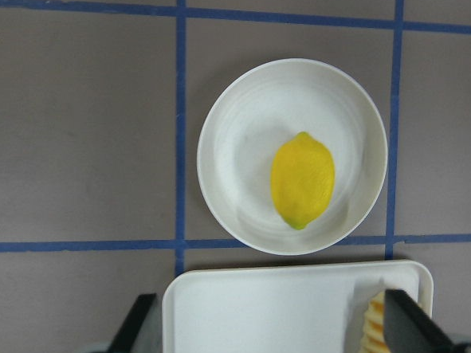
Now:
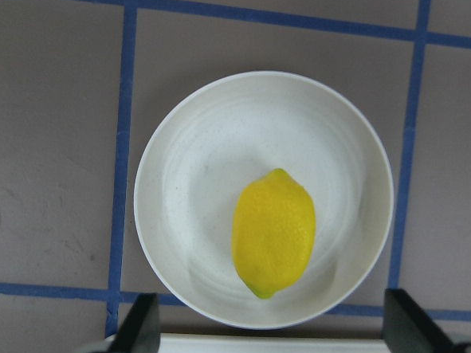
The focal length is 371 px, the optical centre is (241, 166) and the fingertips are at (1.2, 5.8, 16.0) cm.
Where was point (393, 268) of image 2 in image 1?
[390, 205]
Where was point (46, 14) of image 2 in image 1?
[116, 27]
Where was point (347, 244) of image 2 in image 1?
[355, 188]
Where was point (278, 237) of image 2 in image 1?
[309, 179]
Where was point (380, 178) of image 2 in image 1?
[377, 133]
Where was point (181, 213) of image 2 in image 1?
[229, 174]
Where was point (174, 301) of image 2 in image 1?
[225, 244]
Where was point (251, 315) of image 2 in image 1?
[288, 246]
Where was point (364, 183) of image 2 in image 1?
[365, 140]
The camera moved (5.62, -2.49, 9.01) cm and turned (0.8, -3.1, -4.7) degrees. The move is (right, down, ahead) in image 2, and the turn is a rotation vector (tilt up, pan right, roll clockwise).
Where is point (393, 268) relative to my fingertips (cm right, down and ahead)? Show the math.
Match in image 1: (390, 205)
Lens distortion: small
With the camera's turn undone = (390, 205) rotated by (-0.8, 3.1, 4.7) degrees = (410, 224)
Parallax in y = 224 − 268 = -44 px
Pixels from centre = 224 − 166 = 58 px
Depth = (focal length × move down − pixels from centre × move ahead) ÷ parallax = (371 × (-2.49) − 58 × 9.01) ÷ (-44) = (-923.79 − 522.58) ÷ (-44) = -1446.37 ÷ (-44) = 32.9 cm
Right of the camera = (x − centre x) × depth ÷ focal length = (393 − 241) × 32.9 ÷ 371 = 13.5 cm
Down from the camera = (y − centre y) × depth ÷ focal length = (268 − 166) × 32.9 ÷ 371 = 9.0 cm
Offset = (right, down, depth) − fingertips = (13.5, 9.0, 32.9) − (1.2, 5.8, 16.0) = (12.3, 3.2, 16.9) cm
Between the fingers? no
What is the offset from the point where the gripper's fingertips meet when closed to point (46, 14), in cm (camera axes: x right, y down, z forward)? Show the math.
Match in image 1: (116, 27)
Lens distortion: small
With the camera's turn undone = (116, 27) rotated by (-0.8, 3.1, 4.7) degrees = (150, 26)
Parallax in x = 150 − 46 = 104 px
Pixels from centre = 150 − 241 = -91 px
Depth = (focal length × move right − pixels from centre × move ahead) ÷ parallax = (371 × 5.62 − (-91) × 9.01) ÷ 104 = (2085.02 − (-819.91)) ÷ 104 = 2904.93 ÷ 104 = 27.9 cm
Right of the camera = (x − centre x) × depth ÷ focal length = (46 − 241) × 27.9 ÷ 371 = -14.7 cm
Down from the camera = (y − centre y) × depth ÷ focal length = (14 − 166) × 27.9 ÷ 371 = -11.4 cm
Offset = (right, down, depth) − fingertips = (-14.7, -11.4, 27.9) − (1.2, 5.8, 16.0) = (-15.9, -17.2, 11.9) cm
Between the fingers? no
